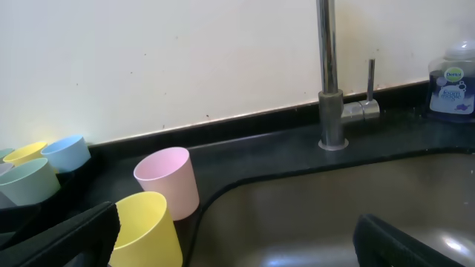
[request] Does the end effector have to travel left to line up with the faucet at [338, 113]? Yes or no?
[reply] No
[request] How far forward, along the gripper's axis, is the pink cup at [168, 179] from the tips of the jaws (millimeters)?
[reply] 170
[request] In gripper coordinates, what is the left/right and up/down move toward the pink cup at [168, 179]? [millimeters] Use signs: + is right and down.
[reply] [-88, 114]
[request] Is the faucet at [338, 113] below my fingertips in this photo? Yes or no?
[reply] No
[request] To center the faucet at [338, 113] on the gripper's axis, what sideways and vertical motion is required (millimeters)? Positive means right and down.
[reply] [153, 71]
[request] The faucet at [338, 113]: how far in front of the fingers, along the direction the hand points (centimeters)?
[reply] 27.9
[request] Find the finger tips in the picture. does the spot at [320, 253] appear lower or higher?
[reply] Lower
